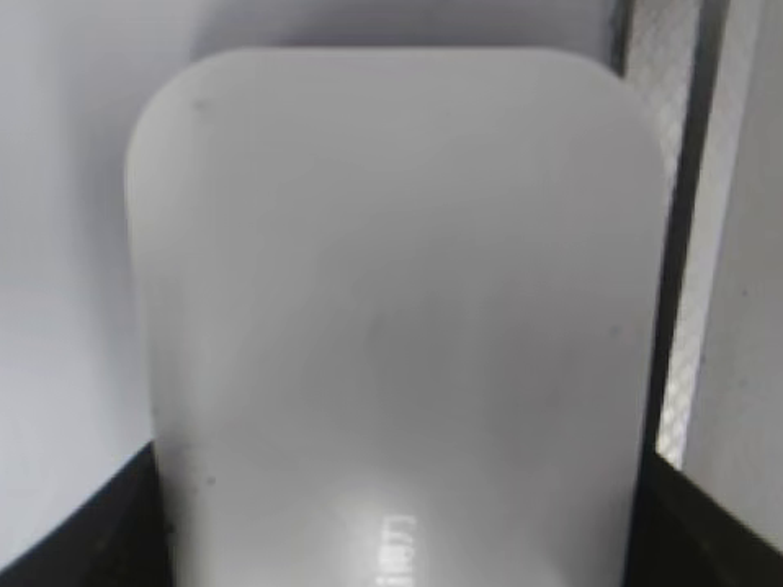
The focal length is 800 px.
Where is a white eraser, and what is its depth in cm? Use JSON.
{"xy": [391, 318], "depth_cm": 9.4}
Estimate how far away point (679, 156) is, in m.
0.121
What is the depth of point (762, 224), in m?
0.137
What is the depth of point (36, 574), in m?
0.082
